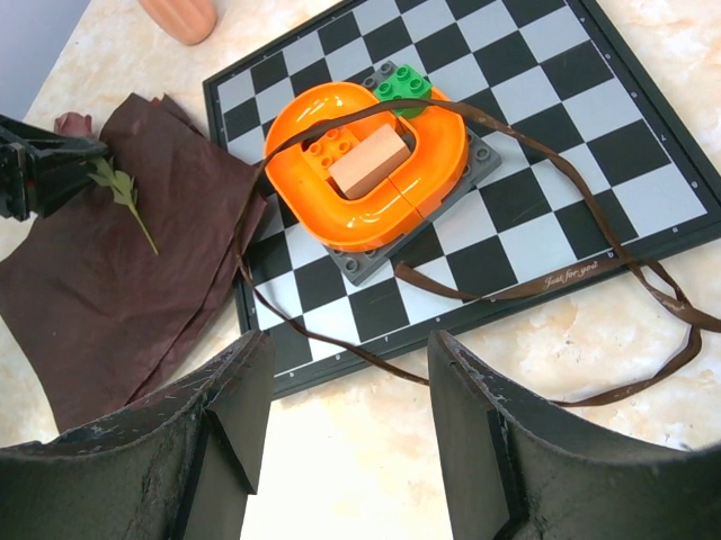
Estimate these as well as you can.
the chessboard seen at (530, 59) sideways distance from gripper	Right: 12 cm
jaw tips to the thin brown ribbon forward along the gripper's pointing direction	7 cm
the chessboard approach depth from the fingertips	25 cm
the thin brown ribbon left/right of gripper	Right
